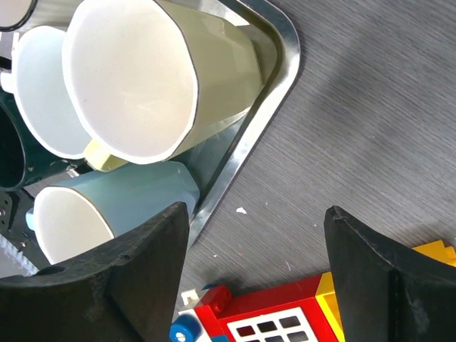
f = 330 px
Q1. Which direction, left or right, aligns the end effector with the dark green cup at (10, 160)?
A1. left

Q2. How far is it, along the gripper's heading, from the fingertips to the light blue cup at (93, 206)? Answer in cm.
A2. 3.1 cm

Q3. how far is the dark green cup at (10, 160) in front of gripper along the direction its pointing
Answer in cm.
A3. 12.3 cm

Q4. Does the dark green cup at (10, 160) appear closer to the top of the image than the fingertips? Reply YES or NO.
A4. YES

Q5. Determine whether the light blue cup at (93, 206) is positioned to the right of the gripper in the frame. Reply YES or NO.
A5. NO

